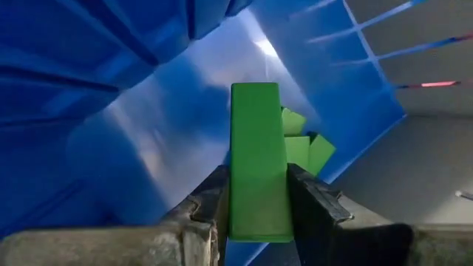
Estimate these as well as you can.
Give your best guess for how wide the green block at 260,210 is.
2.3 centimeters
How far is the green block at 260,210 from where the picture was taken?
8.8 centimeters
